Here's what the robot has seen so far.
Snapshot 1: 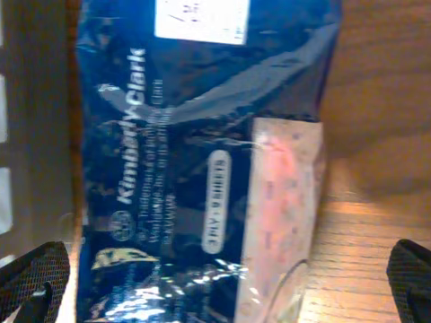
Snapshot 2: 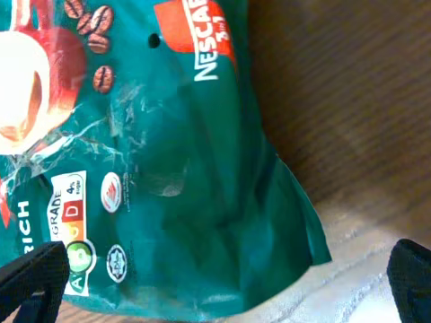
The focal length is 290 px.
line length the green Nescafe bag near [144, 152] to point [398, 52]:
0.105 m
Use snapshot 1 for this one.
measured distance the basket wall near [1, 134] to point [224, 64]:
0.097 m
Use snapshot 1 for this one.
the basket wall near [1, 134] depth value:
0.116 m
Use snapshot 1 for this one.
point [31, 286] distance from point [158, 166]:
0.047 m
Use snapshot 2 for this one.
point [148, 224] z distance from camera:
0.096 m
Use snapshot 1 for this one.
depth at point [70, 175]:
0.168 m
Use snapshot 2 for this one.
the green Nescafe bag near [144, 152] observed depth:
0.103 m
